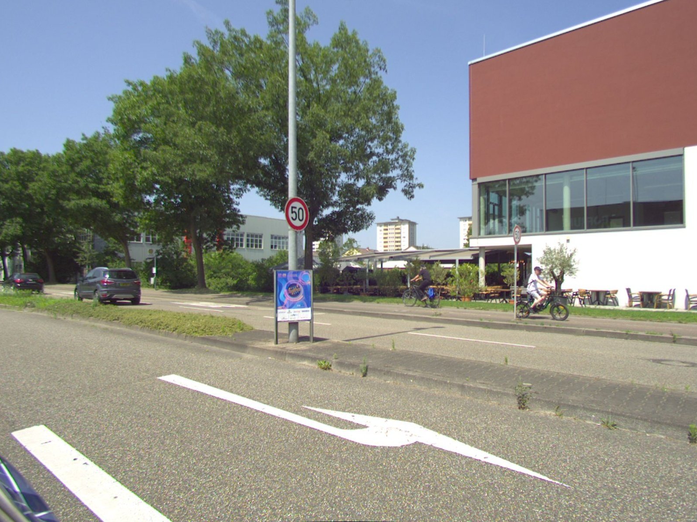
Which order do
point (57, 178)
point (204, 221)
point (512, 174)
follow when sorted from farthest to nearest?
point (57, 178) > point (204, 221) > point (512, 174)

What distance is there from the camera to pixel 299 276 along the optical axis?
31.2 metres

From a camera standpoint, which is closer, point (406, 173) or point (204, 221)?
point (406, 173)

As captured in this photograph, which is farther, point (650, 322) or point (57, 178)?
point (57, 178)

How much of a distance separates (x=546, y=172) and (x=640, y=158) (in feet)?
14.1

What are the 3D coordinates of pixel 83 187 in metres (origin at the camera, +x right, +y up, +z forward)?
(-21.99, 5.96, 36.36)

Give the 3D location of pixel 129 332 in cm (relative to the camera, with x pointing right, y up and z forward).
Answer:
(-509, -162, 1015)

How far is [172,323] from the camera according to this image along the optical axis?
30.7 feet

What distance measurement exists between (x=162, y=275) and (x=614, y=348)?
4173cm

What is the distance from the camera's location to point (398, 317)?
52.1ft

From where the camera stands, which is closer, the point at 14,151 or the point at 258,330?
the point at 258,330

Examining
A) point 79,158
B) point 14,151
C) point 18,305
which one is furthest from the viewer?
point 14,151

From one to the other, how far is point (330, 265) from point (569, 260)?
14866 millimetres

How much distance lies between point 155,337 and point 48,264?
58.3m

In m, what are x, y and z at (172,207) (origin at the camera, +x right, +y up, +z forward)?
(-12.86, 3.79, 31.87)

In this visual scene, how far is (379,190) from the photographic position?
22.0 metres

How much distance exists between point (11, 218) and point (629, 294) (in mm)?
60538

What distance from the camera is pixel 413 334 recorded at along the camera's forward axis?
426 inches

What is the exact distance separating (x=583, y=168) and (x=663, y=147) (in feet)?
11.2

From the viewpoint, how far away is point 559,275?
22986 mm

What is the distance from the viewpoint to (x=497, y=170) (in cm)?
2537

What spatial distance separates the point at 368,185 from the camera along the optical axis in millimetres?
21553

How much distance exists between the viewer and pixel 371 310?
58.1ft
